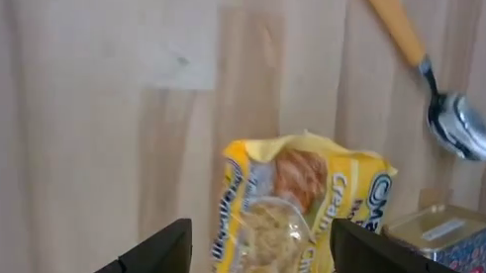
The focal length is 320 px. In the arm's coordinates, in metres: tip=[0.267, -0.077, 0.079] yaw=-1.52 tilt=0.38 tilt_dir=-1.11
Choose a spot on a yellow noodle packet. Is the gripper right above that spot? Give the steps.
Yellow noodle packet: at (302, 182)
Spot straight below the gripper: (200, 178)
Error right in the picture ≈ 0.047 m
Error up in the picture ≈ 0.003 m
Picture right, in the arm's axes = (cos(yaw), sin(yaw)) = (cos(-1.52), sin(-1.52)) = (0.051, -0.999)
Picture up, in the arm's axes = (-sin(yaw), cos(yaw)) = (0.999, 0.051)
Move = error right × picture right + error up × picture up = 0.047 × (0.051, -0.999) + 0.003 × (0.999, 0.051) = (0.005, -0.047) m
Goal = tip + move = (0.267, -0.077) + (0.005, -0.047) = (0.272, -0.124) m
Distance to move = √(0.005² + (-0.047)²) = 0.047 m
Lined up (within 0.02 m)? 0.047 ≥ 0.02, so no
